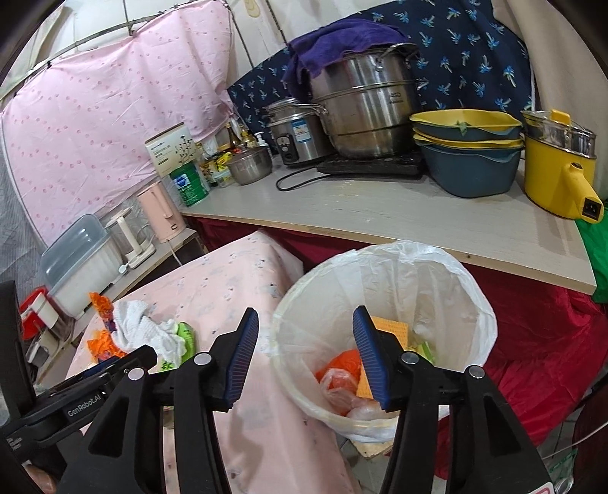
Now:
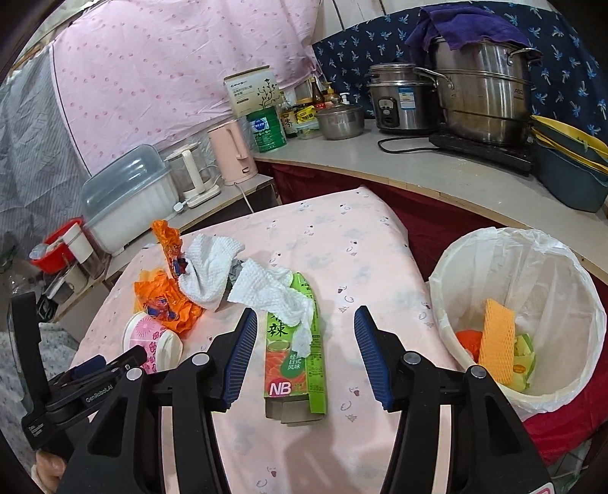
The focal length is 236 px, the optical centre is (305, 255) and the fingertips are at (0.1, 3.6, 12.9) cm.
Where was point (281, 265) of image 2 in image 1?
[181, 316]
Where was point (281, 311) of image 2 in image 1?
[163, 352]
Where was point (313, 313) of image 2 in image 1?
[185, 352]
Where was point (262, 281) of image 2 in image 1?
[152, 332]
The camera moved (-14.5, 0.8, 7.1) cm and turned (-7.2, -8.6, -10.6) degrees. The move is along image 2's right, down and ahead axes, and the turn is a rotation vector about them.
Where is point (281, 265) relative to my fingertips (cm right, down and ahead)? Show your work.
In image 1: (181, 316)
Lens distortion: too large to triangulate
Depth by eye ≈ 35.1 cm
Right of the camera = (x - centre x) · depth / focal length = (281 - 305) · 35.1 / 236 = -3.6 cm
Down from the camera = (y - centre y) · depth / focal length = (265 - 255) · 35.1 / 236 = 1.5 cm
Offset = (right, down, depth) - fingertips = (-3.6, 1.5, 35.1) - (0.1, 3.6, 12.9) = (-3.7, -2.1, 22.2) cm
Between the fingers? no
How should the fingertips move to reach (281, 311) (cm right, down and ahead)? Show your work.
In image 1: (163, 352)
Lens distortion: too large to triangulate
Depth by eye ≈ 22.3 cm
Right of the camera = (x - centre x) · depth / focal length = (281 - 305) · 22.3 / 236 = -2.3 cm
Down from the camera = (y - centre y) · depth / focal length = (311 - 255) · 22.3 / 236 = 5.3 cm
Offset = (right, down, depth) - fingertips = (-2.3, 5.3, 22.3) - (0.1, 3.6, 12.9) = (-2.4, 1.7, 9.4) cm
Between the fingers? no
